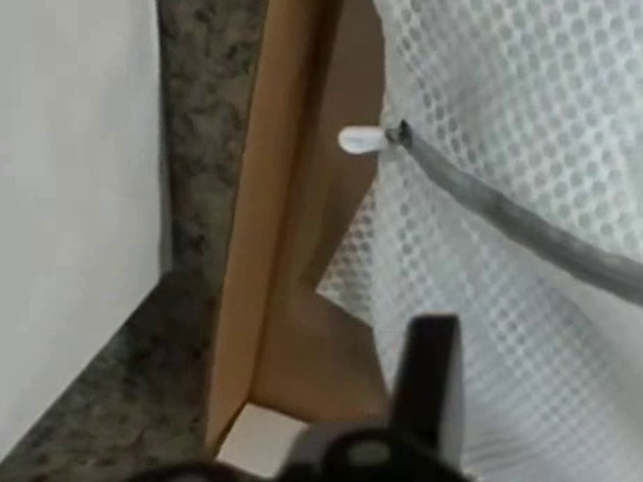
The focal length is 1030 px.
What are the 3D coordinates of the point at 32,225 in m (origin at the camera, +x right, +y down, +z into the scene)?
(-0.089, -0.005, 0.359)

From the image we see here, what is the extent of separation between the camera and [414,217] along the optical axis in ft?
1.26

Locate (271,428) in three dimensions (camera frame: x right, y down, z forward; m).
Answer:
(-0.020, 0.083, 0.470)

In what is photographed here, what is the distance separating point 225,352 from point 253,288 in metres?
0.03

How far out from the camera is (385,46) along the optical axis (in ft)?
1.14

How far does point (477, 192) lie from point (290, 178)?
0.11 m

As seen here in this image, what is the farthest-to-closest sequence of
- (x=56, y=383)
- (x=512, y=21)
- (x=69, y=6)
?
1. (x=56, y=383)
2. (x=69, y=6)
3. (x=512, y=21)

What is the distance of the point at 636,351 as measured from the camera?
1.028ft

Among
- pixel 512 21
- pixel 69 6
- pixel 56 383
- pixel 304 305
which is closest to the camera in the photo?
pixel 512 21

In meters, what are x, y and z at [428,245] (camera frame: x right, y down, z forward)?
(0.040, 0.002, 0.384)

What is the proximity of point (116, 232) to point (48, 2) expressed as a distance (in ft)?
0.33

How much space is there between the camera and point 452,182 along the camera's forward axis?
330 mm

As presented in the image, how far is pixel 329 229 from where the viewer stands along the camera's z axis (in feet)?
1.39

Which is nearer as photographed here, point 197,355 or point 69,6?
point 69,6

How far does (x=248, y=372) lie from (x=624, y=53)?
9.82 inches

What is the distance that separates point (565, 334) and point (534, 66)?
0.365ft

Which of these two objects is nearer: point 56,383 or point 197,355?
point 56,383

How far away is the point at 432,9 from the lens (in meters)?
0.31

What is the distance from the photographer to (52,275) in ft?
1.24

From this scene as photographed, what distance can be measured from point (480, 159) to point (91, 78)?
138 mm

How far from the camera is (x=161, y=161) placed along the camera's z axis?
430 millimetres

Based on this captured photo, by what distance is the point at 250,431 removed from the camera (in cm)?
46.8
